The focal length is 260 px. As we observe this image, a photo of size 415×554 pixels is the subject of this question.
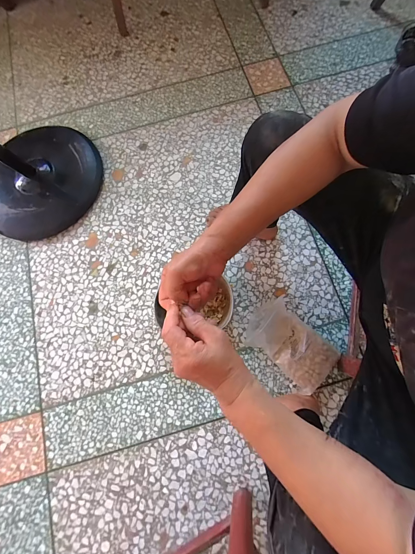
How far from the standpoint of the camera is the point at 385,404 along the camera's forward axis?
0.380 meters

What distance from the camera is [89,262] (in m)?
0.842

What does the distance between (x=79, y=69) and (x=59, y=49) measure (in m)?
0.143

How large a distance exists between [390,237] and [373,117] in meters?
0.133

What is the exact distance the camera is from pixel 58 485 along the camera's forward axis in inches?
30.27

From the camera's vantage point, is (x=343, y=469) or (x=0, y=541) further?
(x=0, y=541)

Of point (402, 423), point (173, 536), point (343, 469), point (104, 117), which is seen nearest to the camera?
point (343, 469)

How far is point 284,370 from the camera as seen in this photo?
2.333 ft

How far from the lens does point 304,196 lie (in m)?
0.329

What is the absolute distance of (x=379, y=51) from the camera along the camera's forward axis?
0.792 metres

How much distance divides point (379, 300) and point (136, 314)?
0.633 m

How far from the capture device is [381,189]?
37.6cm

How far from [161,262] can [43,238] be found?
40.2 cm

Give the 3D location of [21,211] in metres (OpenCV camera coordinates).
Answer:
(-0.596, -0.224, 0.848)

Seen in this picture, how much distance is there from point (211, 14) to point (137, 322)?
3.888ft

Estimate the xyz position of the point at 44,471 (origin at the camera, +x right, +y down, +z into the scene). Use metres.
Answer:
(-0.415, 0.486, 0.774)

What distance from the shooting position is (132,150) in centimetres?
87.3

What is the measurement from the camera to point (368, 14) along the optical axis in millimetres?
809

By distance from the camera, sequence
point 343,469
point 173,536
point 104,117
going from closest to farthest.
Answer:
1. point 343,469
2. point 173,536
3. point 104,117

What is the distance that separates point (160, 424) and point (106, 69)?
1.222m

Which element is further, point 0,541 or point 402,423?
point 0,541

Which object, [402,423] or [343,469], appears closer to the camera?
[343,469]

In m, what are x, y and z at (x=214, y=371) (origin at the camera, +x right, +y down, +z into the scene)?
(0.010, 0.101, 0.311)
